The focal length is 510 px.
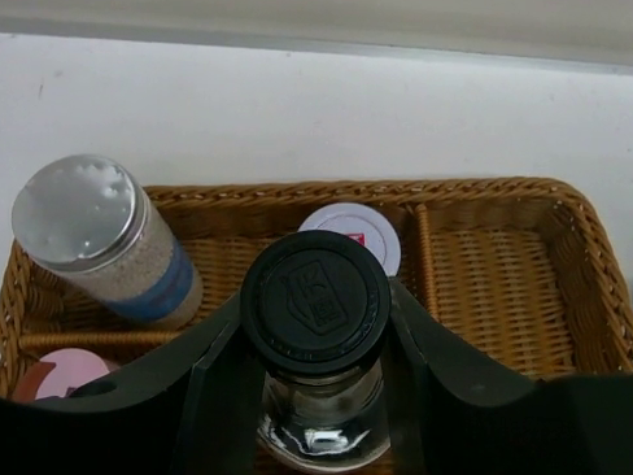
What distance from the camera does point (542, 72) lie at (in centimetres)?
47.5

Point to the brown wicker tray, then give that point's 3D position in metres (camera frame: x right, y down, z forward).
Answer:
(494, 278), at (0.135, 0.031, 0.380)

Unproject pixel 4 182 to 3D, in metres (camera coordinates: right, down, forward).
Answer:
(-0.260, -0.046, 0.433)

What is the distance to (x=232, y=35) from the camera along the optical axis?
0.50 metres

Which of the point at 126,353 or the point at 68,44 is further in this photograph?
the point at 68,44

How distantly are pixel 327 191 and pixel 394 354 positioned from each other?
25.8 centimetres

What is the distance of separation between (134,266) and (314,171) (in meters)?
0.20

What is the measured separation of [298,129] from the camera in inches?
17.74

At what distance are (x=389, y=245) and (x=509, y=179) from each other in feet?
0.40

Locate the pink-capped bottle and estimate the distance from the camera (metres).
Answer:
[60, 373], 0.254 metres

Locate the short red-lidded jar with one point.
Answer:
(352, 234)

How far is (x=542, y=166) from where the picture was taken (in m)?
0.43

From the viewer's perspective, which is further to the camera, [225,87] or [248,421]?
[225,87]

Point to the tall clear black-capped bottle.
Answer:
(315, 295)

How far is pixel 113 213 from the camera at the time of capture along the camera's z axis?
24.2cm

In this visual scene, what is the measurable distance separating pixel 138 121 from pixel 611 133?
0.43m

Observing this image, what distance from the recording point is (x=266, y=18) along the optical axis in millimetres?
494

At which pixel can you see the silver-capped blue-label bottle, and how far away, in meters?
(90, 234), 0.239 meters

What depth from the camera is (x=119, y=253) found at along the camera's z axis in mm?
246

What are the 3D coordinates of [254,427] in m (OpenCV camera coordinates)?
(-0.014, 0.044, 0.121)

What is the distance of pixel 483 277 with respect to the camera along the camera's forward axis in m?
0.38

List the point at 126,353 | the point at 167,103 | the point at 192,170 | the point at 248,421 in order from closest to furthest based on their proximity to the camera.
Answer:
the point at 248,421
the point at 126,353
the point at 192,170
the point at 167,103
